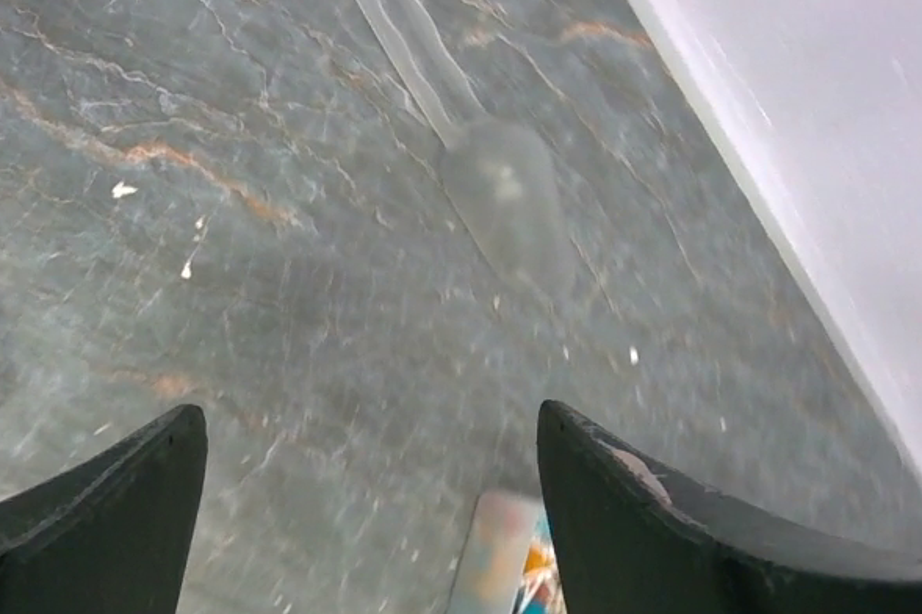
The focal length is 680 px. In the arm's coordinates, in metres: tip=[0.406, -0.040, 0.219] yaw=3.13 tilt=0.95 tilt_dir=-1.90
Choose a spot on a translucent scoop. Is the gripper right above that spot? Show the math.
Translucent scoop: at (497, 171)
Where the gripper would land: (206, 374)
Error right in the image ≈ 0.168 m
Error up in the image ≈ 0.115 m
Image right, in the arm's axes = (cos(yaw), sin(yaw)) = (cos(3.13), sin(3.13)) = (-1.000, 0.012)
Image up, in the arm's axes = (-sin(yaw), cos(yaw)) = (-0.012, -1.000)
Move = error right × image right + error up × image up = 0.168 × (-1.000, 0.012) + 0.115 × (-0.012, -1.000) = (-0.169, -0.113) m
Goal = tip + move = (0.406, -0.040) + (-0.169, -0.113) = (0.237, -0.153) m
Length of the move = √((-0.169)² + (-0.113)²) = 0.203 m
Lined up (within 0.02 m)? 0.203 ≥ 0.02, so no
